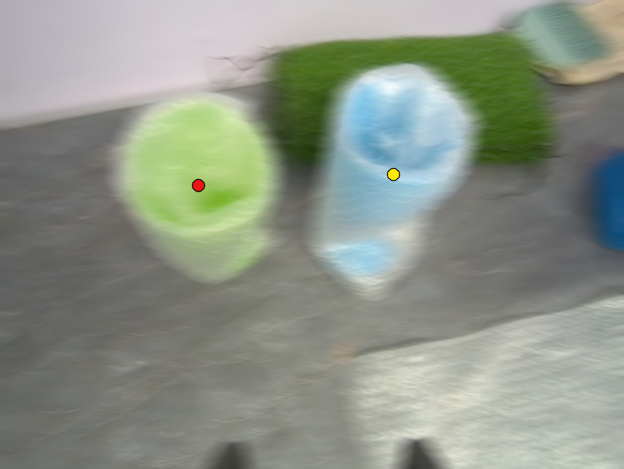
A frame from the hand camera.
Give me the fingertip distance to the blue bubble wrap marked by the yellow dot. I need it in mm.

161

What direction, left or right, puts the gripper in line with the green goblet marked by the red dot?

left

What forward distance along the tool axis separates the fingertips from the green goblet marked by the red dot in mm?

182

